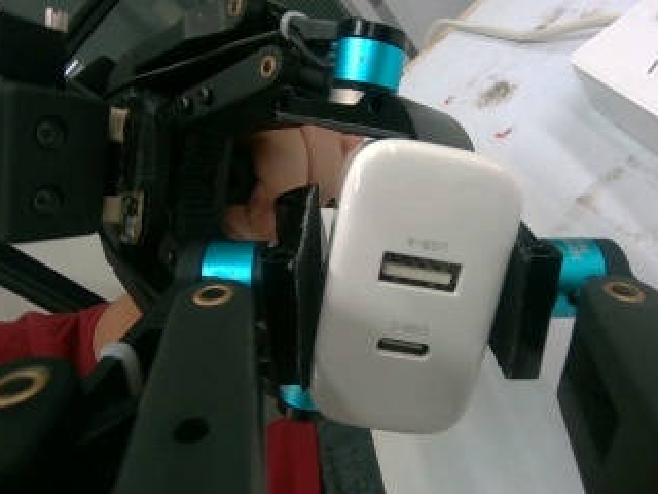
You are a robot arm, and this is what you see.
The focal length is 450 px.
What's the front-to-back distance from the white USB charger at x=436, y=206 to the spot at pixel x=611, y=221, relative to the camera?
10.0 centimeters

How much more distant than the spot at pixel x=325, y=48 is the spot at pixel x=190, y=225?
3.6 centimeters

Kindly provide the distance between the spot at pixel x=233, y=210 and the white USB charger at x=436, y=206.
11.2 centimeters

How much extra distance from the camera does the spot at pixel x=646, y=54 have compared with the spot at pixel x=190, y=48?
5.9 centimeters

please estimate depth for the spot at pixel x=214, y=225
15.9 centimeters

